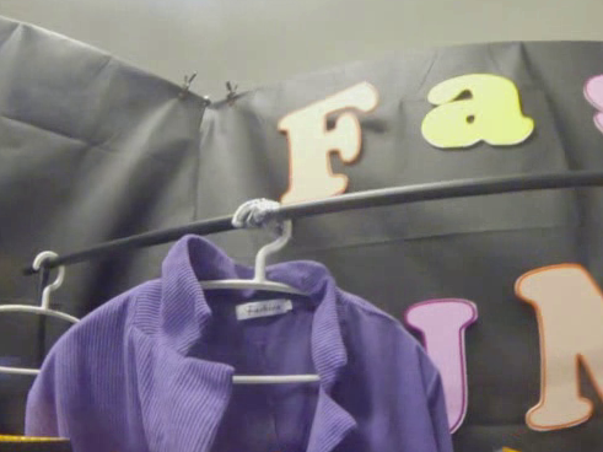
Where along the depth axis is the spot at pixel (x=80, y=143), counting from the camera, in inches?
approximately 30.3 inches

Where along the depth axis is the spot at pixel (x=258, y=86), counting from the camera, in inches?
approximately 47.0 inches

Where along the depth axis is the spot at pixel (x=579, y=431), counting from the camera, in inches?
approximately 16.6 inches

Where along the depth axis is the spot at pixel (x=371, y=146), counting from the camera, in inches?
approximately 33.4 inches

Where along the depth axis is the spot at pixel (x=367, y=84), counting from the camera, in inches?
approximately 38.1 inches

Where along the depth axis is the spot at pixel (x=258, y=96), counting from the camera, in inches?
approximately 45.2 inches

Report the depth value at the spot at pixel (x=511, y=155). Answer in inches.
approximately 27.3 inches

How far do you reckon the spot at pixel (x=258, y=96) is from the spot at pixel (x=80, y=143), in inches?
approximately 22.2 inches

